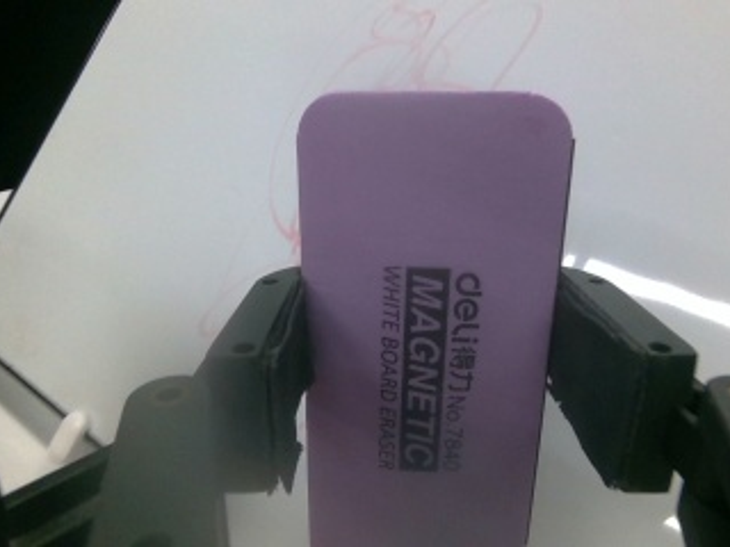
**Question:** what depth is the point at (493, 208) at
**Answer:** Roughly 0.084 m.

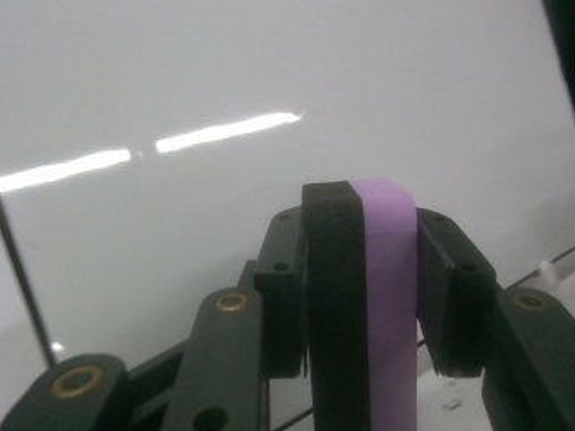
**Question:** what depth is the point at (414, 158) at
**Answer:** Roughly 0.235 m.

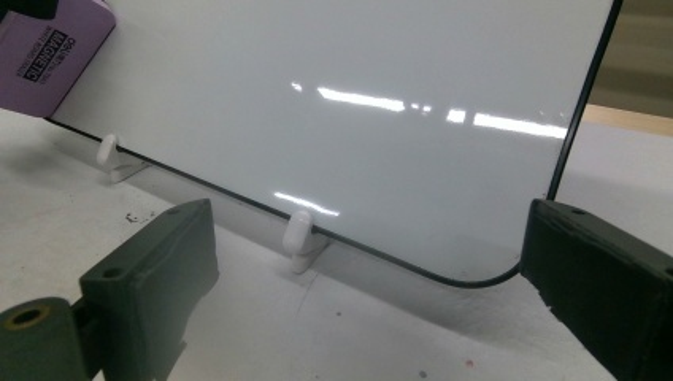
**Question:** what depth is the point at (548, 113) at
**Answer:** Roughly 0.144 m.

